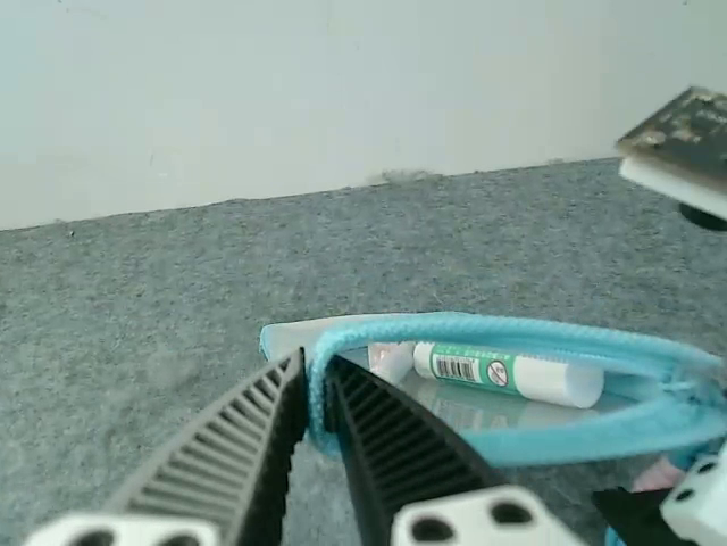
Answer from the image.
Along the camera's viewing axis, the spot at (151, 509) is 0.078 meters out.
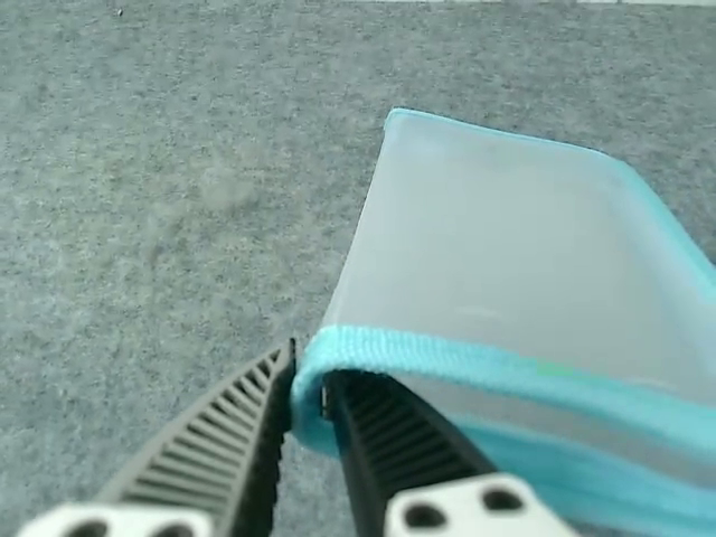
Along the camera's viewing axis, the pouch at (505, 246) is 0.208 meters out.
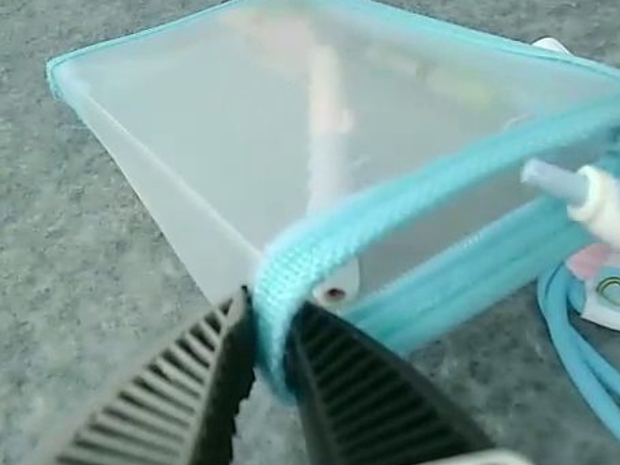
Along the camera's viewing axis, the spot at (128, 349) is 0.203 meters out.
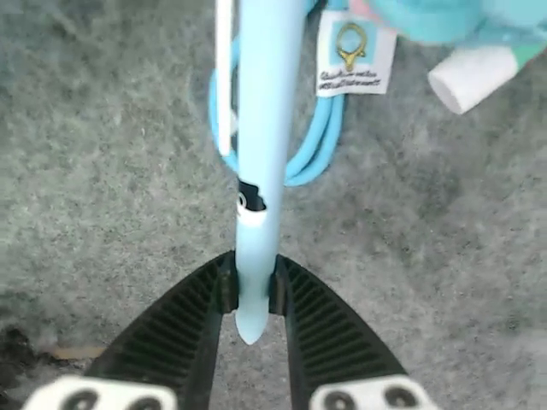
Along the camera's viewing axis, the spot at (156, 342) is 0.088 meters out.
